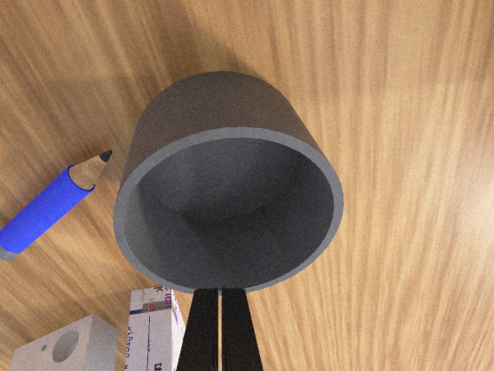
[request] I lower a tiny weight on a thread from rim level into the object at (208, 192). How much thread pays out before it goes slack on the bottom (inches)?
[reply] 1.8
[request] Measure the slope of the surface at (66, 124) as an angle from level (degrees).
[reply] 0
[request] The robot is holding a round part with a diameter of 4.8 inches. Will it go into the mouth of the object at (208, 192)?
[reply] No
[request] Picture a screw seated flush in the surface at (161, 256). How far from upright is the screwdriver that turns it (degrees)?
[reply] 86
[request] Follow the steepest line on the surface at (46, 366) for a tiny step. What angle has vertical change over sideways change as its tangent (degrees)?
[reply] 90
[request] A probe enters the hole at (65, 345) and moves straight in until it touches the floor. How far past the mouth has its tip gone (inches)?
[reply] 0.5
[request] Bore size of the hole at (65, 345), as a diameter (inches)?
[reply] 0.9
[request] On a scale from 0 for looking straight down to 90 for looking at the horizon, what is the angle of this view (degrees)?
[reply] 40
